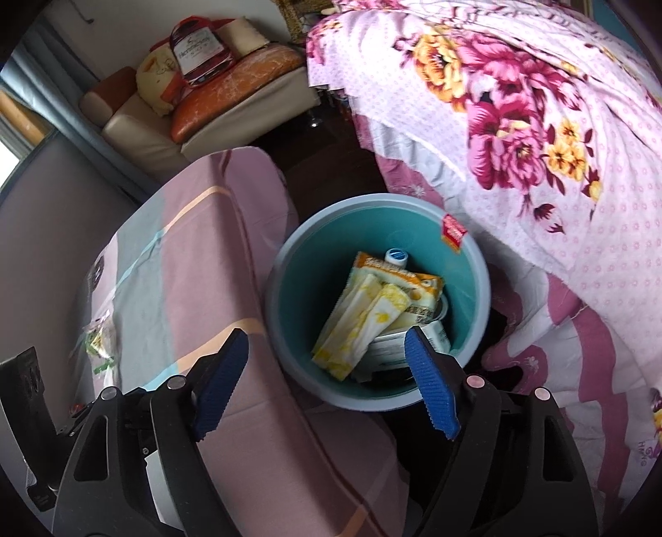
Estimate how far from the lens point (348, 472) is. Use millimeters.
about 189mm
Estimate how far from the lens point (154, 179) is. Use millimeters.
about 904mm
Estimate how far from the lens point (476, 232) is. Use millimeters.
about 325mm
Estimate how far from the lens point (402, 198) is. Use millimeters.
about 276mm
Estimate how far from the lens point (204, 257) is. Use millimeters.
about 261mm
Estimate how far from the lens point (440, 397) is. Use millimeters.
about 73mm
